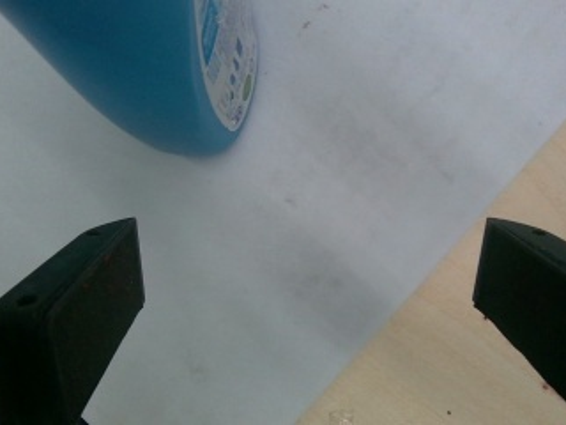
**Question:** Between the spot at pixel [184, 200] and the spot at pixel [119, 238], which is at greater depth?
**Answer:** the spot at pixel [184, 200]

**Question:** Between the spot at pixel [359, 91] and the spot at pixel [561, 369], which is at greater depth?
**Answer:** the spot at pixel [359, 91]

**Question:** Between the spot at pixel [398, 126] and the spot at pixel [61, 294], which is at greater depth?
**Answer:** the spot at pixel [398, 126]

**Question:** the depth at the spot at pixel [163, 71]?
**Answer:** approx. 9.6 centimeters

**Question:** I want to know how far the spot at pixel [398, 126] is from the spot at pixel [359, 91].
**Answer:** approx. 2.4 centimeters

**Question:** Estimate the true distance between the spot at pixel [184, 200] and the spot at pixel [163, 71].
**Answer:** approx. 8.9 centimeters

